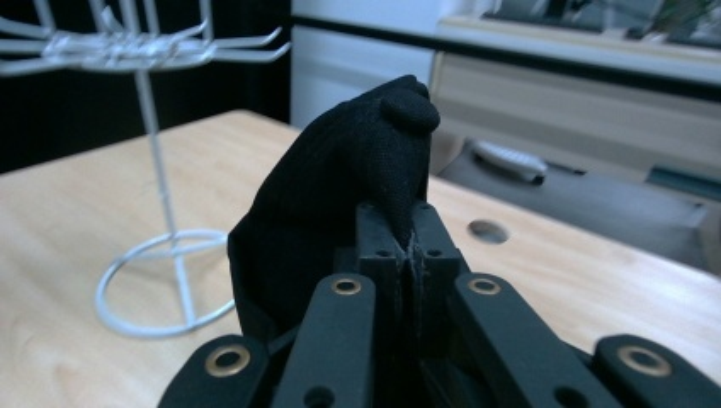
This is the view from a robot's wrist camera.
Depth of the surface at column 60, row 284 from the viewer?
Roughly 13.0 inches from the viewpoint.
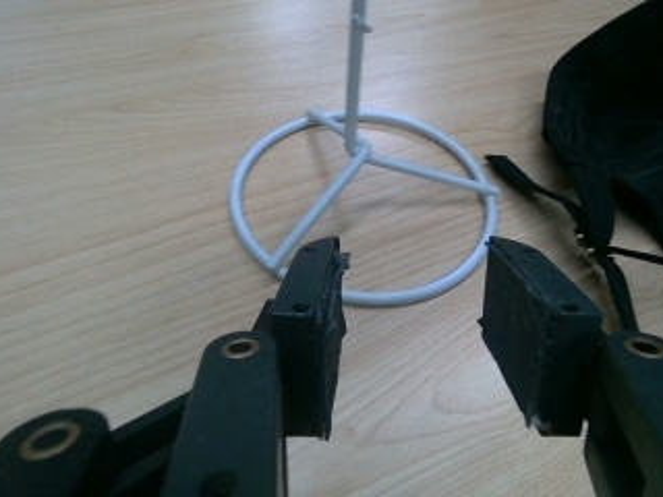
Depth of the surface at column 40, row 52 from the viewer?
Roughly 12.2 inches from the viewpoint.
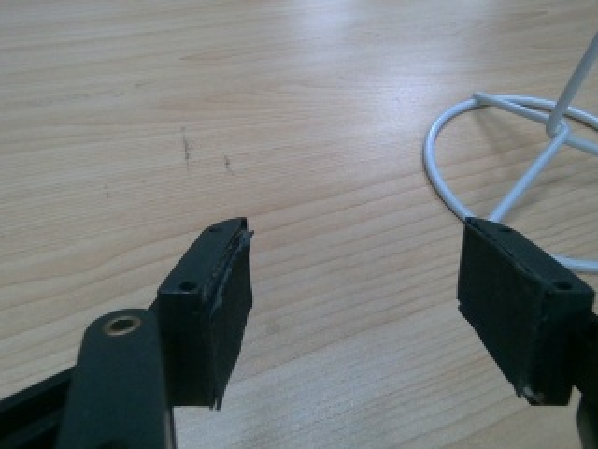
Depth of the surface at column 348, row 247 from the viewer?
Roughly 7.6 inches from the viewpoint.
